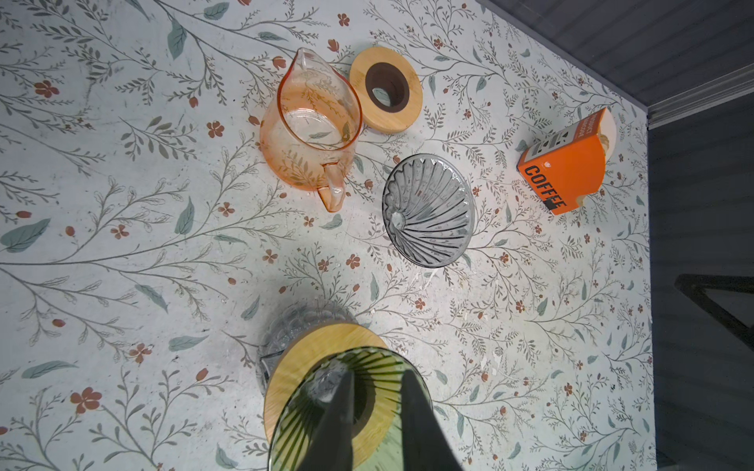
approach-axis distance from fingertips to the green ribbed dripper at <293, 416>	1.4 in
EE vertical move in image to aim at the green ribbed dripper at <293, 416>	down
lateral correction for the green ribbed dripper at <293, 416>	left
